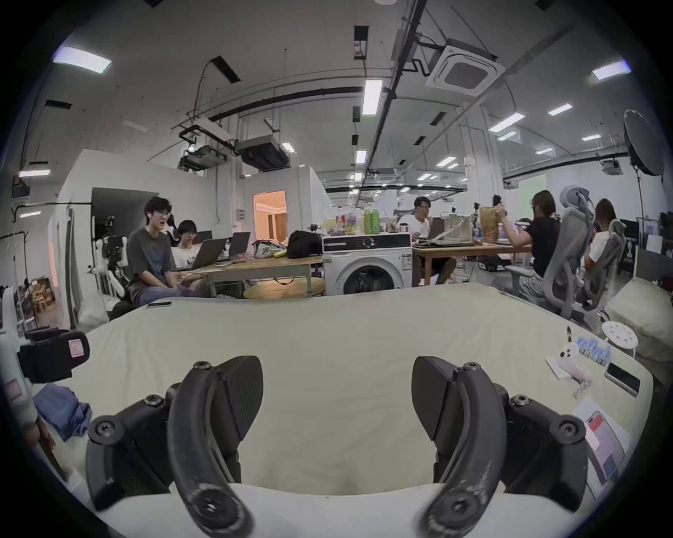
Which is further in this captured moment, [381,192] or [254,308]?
[381,192]

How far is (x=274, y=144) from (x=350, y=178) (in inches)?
168.63

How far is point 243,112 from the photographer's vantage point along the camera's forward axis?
14.689 feet

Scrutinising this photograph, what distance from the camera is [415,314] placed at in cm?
65.8

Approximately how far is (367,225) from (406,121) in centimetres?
741.0

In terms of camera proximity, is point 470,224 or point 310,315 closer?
point 310,315

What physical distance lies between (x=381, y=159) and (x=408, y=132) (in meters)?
1.727

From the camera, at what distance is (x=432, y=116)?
528.9 centimetres

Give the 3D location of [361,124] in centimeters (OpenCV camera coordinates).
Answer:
(94.8, -554.1, 630.0)

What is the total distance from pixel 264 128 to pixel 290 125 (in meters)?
0.947

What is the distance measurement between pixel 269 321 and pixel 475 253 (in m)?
1.368

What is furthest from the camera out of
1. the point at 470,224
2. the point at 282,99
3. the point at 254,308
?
the point at 282,99

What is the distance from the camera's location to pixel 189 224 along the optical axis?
5.396ft

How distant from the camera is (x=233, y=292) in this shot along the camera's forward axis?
1.636m

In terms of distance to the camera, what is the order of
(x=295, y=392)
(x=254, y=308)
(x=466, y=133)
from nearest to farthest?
(x=295, y=392), (x=254, y=308), (x=466, y=133)

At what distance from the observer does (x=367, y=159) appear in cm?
718.2

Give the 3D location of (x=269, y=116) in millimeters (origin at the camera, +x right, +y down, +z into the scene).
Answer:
(-2195, -5035, 5072)

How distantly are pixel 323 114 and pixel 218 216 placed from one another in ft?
15.933

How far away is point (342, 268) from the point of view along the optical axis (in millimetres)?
1277

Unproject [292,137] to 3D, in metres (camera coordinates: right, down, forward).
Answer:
(-1.722, -5.232, 6.664)

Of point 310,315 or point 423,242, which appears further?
point 423,242

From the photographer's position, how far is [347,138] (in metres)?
7.207

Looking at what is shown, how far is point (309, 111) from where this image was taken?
5218 millimetres
